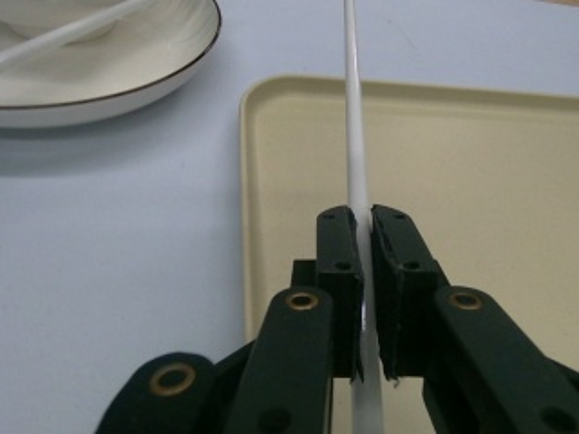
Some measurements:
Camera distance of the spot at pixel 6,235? 0.161 m
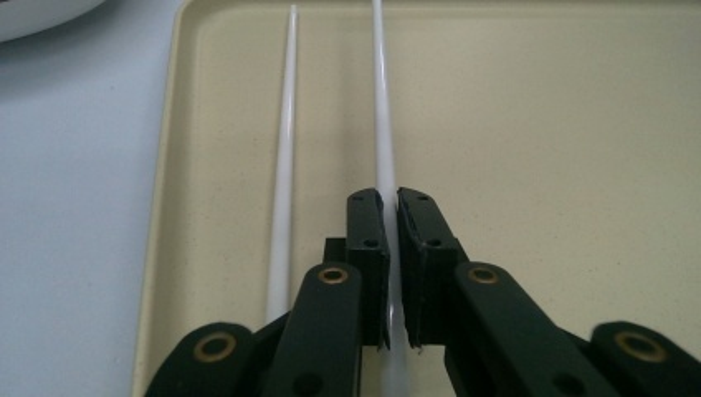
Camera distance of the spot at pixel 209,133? 0.142 m
